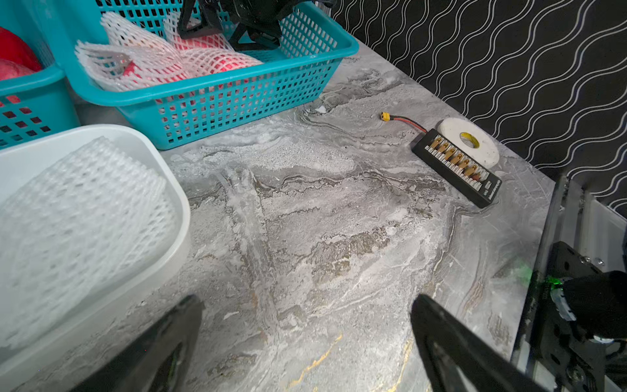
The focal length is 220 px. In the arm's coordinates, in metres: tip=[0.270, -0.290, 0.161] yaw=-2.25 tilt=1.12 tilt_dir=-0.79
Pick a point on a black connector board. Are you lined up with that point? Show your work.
Black connector board: pixel (456, 168)
Spot straight below the gripper: (275, 336)
Error right in the image ≈ 0.284 m
Error up in the image ≈ 0.224 m
Image right, in the arm's axes = (cos(yaw), sin(yaw)) = (cos(-2.25), sin(-2.25)) = (-0.628, -0.778)
Image up, in the arm's axes = (-sin(yaw), cos(yaw)) = (0.778, -0.628)
Move = error right × image right + error up × image up = 0.284 × (-0.628, -0.778) + 0.224 × (0.778, -0.628) = (-0.004, -0.362) m
New position = tip + move = (0.270, -0.290) + (-0.004, -0.362) = (0.266, -0.652) m
Distance to move = √((-0.004)² + (-0.362)²) = 0.362 m
Lined up (within 0.02 m)? 0.362 ≥ 0.02, so no
